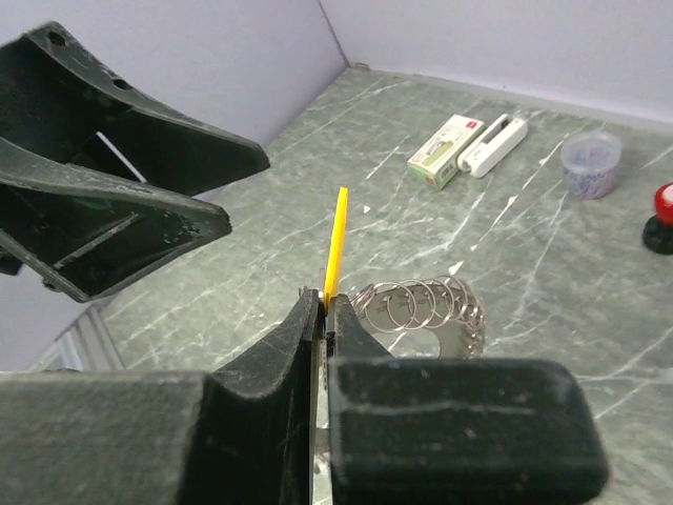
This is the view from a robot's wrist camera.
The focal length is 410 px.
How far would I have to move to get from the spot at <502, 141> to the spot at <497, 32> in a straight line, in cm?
around 17.3 cm
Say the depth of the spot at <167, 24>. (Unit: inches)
around 26.3 in
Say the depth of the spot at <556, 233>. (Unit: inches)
around 19.1 in
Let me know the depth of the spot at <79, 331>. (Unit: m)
around 0.757 m
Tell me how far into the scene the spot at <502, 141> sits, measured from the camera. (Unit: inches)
around 22.2 in
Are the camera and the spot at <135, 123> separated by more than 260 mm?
nope
